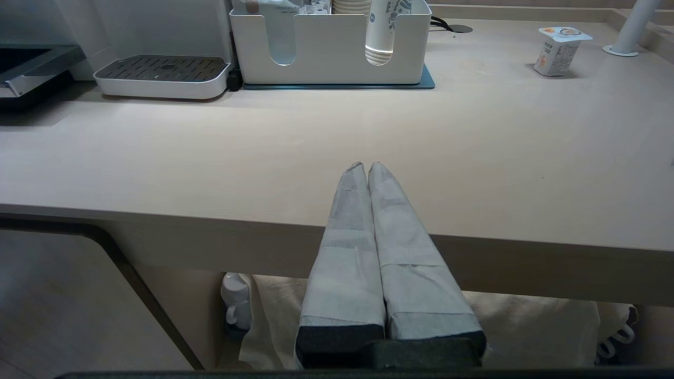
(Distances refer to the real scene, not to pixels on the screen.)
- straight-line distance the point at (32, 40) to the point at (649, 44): 42.4 inches.
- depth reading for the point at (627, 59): 24.4 inches.
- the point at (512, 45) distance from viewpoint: 26.8 inches.
